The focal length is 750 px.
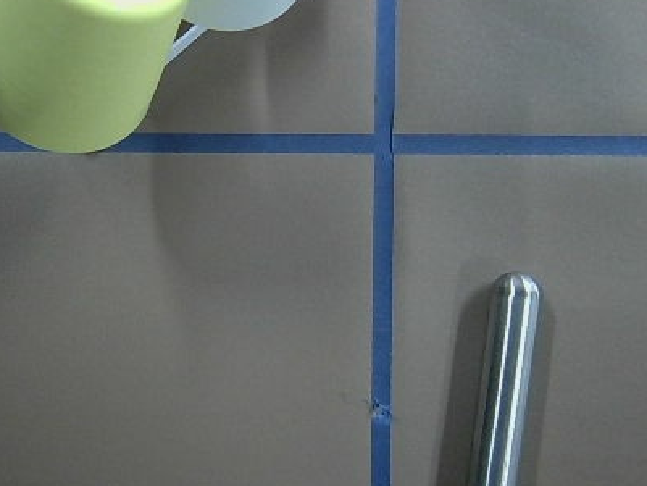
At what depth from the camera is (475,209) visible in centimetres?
38.4

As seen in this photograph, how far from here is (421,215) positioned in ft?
1.253

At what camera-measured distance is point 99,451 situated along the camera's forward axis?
36.7 cm

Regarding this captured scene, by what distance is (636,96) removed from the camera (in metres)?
0.391

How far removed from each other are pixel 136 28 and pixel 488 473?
262 millimetres

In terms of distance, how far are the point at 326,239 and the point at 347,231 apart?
11 millimetres

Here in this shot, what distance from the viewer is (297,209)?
0.377m

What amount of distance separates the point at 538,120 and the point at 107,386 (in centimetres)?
25.3

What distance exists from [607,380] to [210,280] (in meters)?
0.205

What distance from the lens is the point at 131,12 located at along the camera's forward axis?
0.727 ft

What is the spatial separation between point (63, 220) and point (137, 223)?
1.47 inches

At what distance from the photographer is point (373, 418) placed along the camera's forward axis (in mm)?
379

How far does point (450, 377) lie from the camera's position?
383 millimetres

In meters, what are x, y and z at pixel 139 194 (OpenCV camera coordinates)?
(-0.092, -0.024, 0.370)

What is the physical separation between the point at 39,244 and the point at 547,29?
0.902 ft

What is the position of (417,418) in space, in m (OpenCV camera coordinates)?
(0.047, 0.088, 0.381)

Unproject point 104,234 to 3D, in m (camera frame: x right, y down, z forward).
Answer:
(-0.110, -0.004, 0.368)

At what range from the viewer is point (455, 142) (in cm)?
38.4
